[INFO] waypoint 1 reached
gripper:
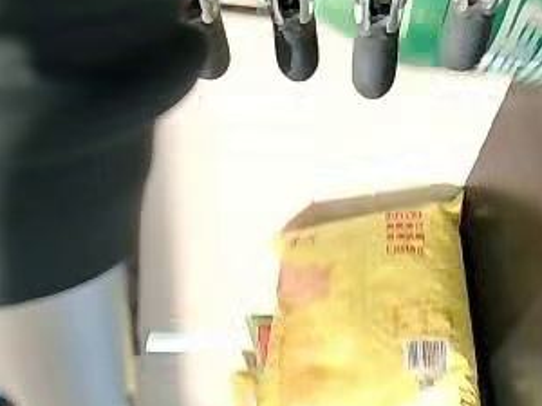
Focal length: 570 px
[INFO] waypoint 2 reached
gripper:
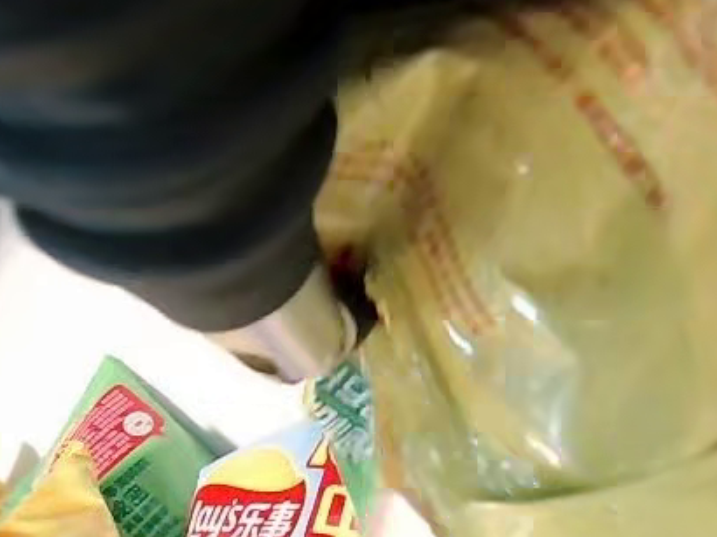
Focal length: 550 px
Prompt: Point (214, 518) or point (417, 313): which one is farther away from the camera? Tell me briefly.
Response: It's point (214, 518).

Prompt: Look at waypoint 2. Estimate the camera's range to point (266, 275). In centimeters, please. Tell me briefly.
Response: Roughly 7.9 cm.

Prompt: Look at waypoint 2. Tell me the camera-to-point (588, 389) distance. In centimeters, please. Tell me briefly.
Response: Point (588, 389) sits about 9.3 cm away.

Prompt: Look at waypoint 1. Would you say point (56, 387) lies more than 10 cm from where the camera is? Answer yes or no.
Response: No

